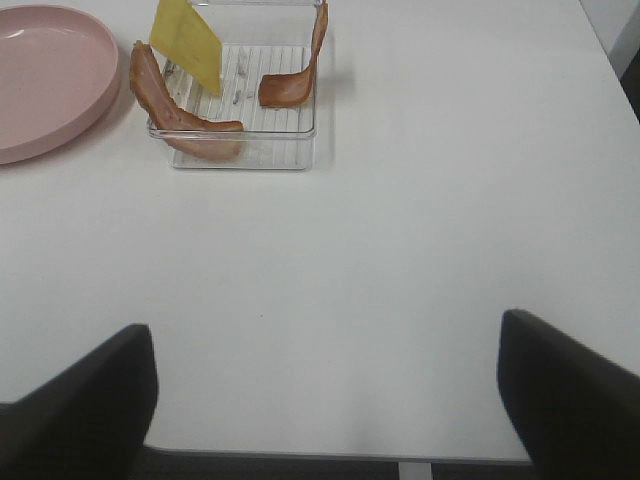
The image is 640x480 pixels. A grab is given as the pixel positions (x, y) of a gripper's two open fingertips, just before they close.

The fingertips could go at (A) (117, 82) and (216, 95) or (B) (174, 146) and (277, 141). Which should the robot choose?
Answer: A

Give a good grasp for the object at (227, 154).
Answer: [[109, 101], [220, 97]]

